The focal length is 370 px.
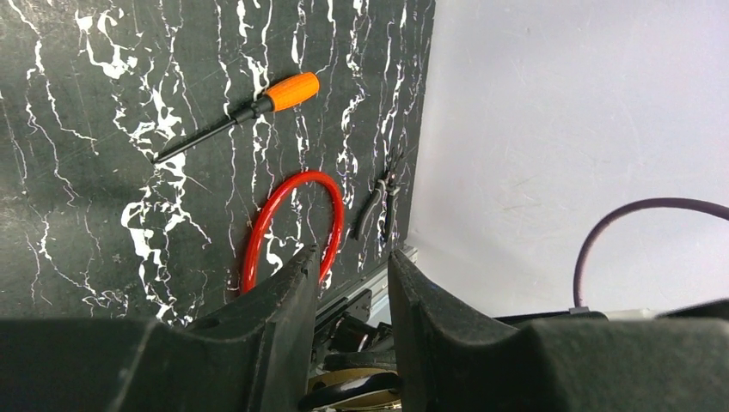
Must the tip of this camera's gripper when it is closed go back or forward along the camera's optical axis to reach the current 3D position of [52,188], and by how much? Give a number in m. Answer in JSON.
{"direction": "forward", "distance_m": 0.092}

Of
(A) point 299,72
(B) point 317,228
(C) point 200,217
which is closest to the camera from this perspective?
(C) point 200,217

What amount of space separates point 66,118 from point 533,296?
28.73 inches

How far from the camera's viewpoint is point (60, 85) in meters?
0.23

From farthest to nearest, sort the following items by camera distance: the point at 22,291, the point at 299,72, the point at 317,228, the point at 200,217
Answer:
1. the point at 317,228
2. the point at 299,72
3. the point at 200,217
4. the point at 22,291

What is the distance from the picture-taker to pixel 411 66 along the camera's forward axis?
612 mm

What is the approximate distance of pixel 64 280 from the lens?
10.28 inches

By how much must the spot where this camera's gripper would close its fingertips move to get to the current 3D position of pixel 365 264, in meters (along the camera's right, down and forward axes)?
(0.016, 0.079, 0.504)

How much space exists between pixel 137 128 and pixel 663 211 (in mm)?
693

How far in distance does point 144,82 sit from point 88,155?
0.216ft

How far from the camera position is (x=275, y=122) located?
1.284 ft

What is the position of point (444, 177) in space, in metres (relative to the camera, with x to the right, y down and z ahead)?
(0.170, -0.063, 0.725)

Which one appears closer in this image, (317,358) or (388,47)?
(388,47)

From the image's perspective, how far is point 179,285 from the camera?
343 mm

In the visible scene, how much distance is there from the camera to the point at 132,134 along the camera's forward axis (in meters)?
0.28

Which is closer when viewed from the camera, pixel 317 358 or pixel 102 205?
pixel 102 205

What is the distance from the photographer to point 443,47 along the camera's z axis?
661 millimetres

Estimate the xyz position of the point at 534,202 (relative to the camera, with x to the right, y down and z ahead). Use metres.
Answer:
(0.310, -0.012, 0.651)

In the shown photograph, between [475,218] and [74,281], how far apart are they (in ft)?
2.04

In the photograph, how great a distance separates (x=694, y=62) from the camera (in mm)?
499

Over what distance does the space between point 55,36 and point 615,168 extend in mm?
685

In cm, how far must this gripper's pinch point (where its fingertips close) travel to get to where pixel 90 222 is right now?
22.4

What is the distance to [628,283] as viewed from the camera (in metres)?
0.61

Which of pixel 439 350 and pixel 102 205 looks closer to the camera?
pixel 439 350

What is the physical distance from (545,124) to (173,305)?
0.60m

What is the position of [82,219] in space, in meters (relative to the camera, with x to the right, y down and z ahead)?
(-0.196, 0.007, 0.261)

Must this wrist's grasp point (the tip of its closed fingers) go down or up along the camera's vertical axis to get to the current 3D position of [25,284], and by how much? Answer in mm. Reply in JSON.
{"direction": "down", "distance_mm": 32}
